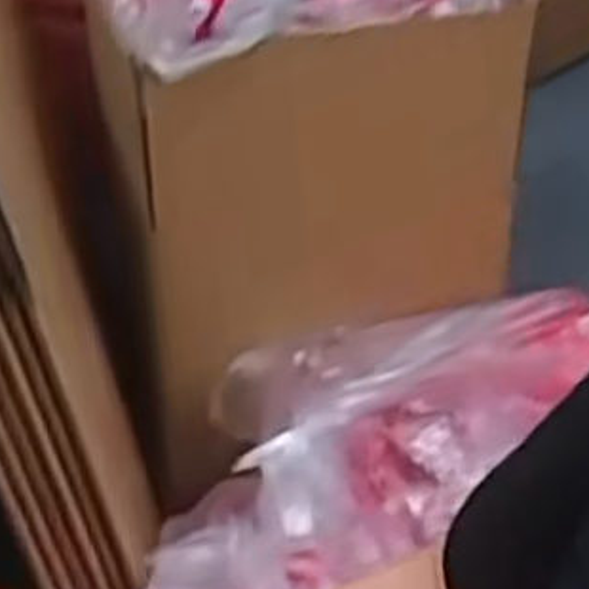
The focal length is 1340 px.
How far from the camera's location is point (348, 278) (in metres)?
1.557

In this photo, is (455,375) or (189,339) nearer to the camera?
(455,375)

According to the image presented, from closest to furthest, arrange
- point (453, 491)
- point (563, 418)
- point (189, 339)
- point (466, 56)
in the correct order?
point (563, 418)
point (453, 491)
point (466, 56)
point (189, 339)

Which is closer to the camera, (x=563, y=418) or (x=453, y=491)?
(x=563, y=418)

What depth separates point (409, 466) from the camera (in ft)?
3.579

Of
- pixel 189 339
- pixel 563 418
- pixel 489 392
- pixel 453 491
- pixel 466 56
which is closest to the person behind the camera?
pixel 563 418

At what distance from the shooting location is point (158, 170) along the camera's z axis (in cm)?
132.8

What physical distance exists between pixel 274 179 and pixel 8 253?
528 mm

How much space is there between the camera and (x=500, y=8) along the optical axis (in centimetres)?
133.8

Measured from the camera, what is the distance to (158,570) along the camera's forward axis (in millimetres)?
1035

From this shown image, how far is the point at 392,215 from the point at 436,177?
0.065 metres

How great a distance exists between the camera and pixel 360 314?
63.33 inches

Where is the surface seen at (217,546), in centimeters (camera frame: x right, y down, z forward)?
(-6.1, 20.3, 107.3)

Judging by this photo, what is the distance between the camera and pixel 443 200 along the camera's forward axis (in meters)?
1.510

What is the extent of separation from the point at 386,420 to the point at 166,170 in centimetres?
36.1

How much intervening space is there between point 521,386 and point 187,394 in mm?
522

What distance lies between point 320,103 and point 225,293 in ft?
0.890

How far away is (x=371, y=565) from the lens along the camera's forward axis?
1104 mm

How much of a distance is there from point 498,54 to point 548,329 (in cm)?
29.4

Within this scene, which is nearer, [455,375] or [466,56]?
[455,375]

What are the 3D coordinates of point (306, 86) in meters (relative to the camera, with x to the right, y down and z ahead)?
(0.011, -0.199, 1.309)

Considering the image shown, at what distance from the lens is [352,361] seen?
1.244m

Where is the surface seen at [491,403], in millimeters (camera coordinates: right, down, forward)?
(167, 94, 1170)
